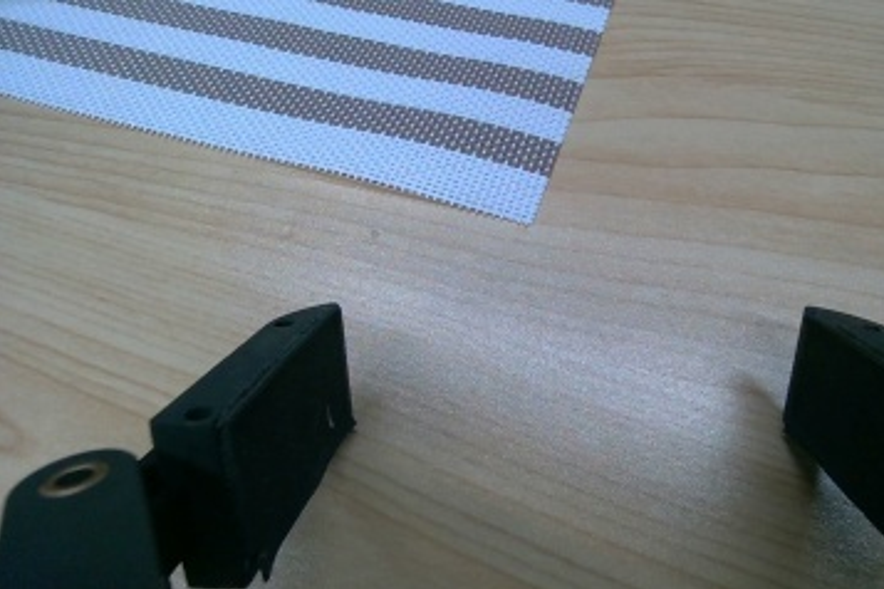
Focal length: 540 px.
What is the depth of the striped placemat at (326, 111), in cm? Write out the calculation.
Physical size ≈ 13.2 cm
Endpoints: (65, 111), (570, 111)
Size in the image = 570 - 65 = 505 px
Depth = focal length · physical size / size in the image = 540 · 13.2 / 505 = 14.1 cm
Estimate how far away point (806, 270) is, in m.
0.117
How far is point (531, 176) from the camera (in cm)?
12.9
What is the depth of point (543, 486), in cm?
9.6
